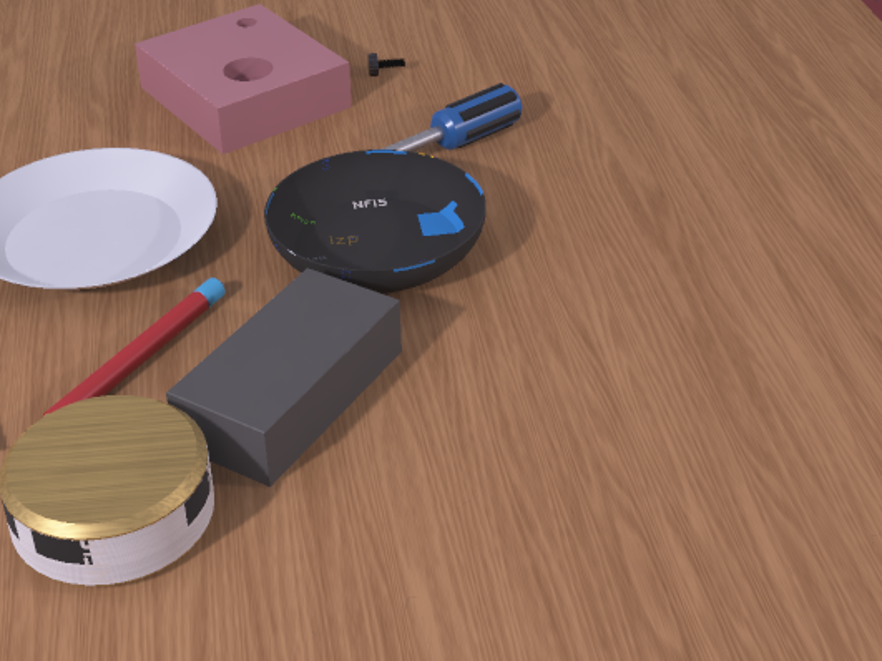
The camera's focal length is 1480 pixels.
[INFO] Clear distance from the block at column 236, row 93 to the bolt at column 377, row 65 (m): 0.028 m
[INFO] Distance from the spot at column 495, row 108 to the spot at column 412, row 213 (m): 0.099 m
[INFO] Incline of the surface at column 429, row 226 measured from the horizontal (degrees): 0°
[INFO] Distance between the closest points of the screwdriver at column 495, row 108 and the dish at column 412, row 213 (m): 0.010 m
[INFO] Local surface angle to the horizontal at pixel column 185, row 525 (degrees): 90°
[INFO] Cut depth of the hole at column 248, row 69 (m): 0.013 m
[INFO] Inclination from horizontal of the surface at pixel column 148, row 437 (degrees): 0°
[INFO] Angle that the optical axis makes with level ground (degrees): 38°
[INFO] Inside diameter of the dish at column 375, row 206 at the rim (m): 0.113 m
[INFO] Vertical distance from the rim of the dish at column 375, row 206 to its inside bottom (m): 0.023 m
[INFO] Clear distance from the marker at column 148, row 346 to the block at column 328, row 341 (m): 0.047 m
